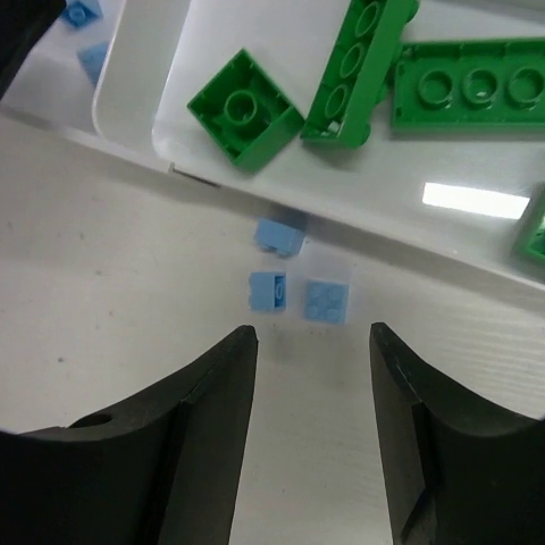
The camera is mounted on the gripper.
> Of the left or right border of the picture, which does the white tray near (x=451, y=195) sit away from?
Left.
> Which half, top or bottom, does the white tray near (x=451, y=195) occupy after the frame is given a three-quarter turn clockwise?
Top.
